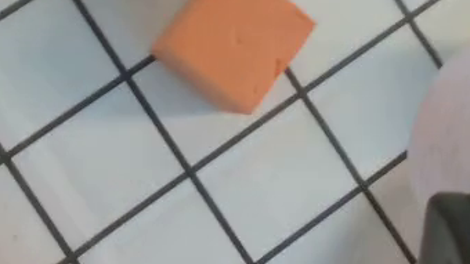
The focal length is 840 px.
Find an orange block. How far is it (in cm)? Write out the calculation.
Location: (239, 32)
Endpoints: (188, 2), (281, 71)
Apparent span = sqrt((281 - 188)**2 + (71 - 2)**2) = 116 px
Real span ~ 4.0 cm
Distance from the camera = focal length * real span / apparent span = 840 * 4.0 / 116 = 29.0 cm
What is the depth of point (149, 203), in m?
0.31
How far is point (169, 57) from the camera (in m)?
0.29
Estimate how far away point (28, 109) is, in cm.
30.9
